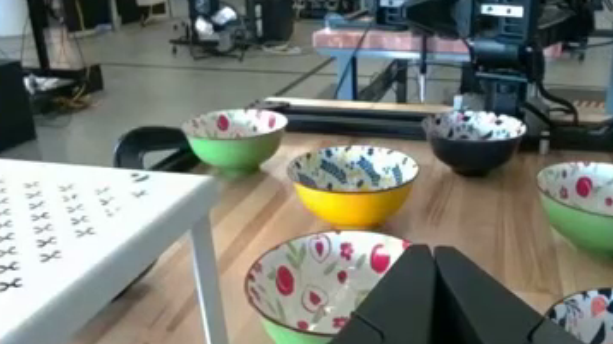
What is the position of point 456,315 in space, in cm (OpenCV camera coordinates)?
(2.2, 2.2, 8.1)

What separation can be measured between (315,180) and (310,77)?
390.8 centimetres

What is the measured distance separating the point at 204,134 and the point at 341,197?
0.898 ft

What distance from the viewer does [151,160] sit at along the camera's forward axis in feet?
2.311

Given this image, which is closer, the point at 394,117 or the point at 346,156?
the point at 346,156

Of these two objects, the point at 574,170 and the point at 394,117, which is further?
the point at 394,117

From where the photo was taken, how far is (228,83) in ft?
15.384

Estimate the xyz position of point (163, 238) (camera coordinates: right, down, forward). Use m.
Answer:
(-0.050, 0.024, 0.206)

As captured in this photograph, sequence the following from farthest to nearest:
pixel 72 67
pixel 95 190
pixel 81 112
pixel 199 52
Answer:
pixel 199 52
pixel 72 67
pixel 81 112
pixel 95 190

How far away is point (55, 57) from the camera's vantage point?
4.671m

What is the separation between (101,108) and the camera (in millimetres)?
4201

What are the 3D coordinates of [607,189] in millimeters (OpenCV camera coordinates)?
(282, 16, 486)

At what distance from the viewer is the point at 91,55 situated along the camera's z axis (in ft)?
17.969

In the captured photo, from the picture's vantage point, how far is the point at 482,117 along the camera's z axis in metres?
0.664

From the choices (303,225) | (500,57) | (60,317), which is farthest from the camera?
(500,57)

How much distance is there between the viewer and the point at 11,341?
148 millimetres

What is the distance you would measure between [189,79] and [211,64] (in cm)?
42.1

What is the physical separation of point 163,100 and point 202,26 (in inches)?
41.04

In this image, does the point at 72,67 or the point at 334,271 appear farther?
the point at 72,67

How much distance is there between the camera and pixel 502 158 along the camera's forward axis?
0.603 metres

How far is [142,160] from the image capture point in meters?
0.693

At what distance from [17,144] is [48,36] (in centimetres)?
148.0

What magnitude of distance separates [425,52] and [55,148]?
259.9 cm
